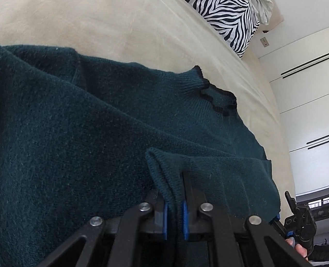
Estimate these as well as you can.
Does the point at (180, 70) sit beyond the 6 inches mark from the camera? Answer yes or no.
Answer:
Yes
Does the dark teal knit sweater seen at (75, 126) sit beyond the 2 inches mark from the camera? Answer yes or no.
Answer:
Yes
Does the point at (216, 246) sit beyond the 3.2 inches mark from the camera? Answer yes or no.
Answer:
No
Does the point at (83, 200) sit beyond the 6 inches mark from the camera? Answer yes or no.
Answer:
No
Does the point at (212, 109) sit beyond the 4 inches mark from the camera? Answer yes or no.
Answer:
Yes
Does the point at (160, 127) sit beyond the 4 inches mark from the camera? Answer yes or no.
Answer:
Yes
